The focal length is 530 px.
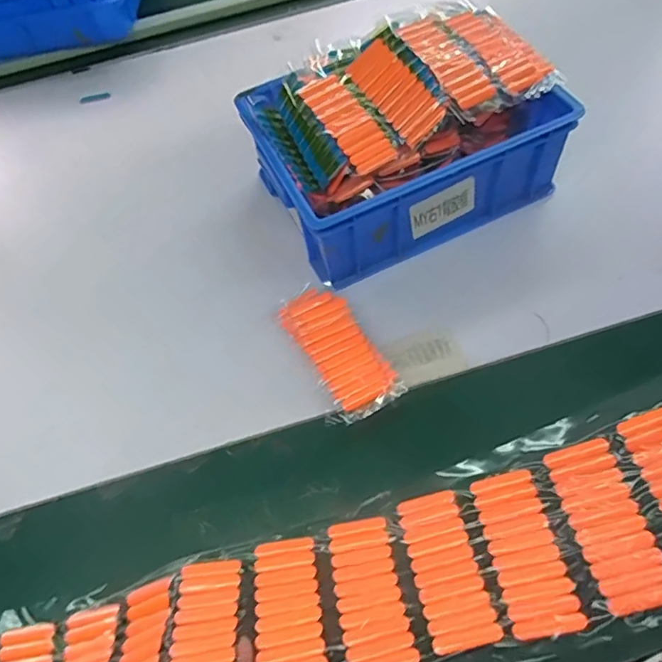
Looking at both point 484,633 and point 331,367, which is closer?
point 484,633

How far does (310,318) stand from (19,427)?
1.637ft

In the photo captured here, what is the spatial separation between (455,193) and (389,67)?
0.194m

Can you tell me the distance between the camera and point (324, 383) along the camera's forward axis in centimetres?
68.4

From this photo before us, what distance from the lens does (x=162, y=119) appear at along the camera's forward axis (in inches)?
44.51

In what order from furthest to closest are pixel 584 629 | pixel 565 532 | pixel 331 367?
pixel 331 367
pixel 565 532
pixel 584 629

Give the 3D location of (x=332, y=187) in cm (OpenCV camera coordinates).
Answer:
(0.2, -20.3, 76.3)

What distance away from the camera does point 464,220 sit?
0.814 metres

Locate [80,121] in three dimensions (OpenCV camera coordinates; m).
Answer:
(-0.499, -0.417, 1.091)

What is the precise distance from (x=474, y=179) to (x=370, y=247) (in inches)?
6.71

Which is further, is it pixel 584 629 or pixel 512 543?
pixel 512 543

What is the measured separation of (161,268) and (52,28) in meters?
0.543

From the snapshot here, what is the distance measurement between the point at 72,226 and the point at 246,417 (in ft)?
1.563

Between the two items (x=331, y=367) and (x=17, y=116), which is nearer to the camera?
(x=331, y=367)

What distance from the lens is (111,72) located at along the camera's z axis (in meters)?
1.121

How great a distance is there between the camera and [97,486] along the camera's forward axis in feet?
2.181

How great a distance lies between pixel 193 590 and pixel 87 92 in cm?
100.5

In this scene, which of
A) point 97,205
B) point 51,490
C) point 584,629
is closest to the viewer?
point 584,629

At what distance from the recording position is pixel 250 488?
0.655 m

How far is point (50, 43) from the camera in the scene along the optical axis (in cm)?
113.0

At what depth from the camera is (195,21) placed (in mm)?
1243

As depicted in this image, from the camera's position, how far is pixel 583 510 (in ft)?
1.681

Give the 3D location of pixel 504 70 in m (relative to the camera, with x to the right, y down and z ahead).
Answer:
(0.245, -0.368, 0.763)
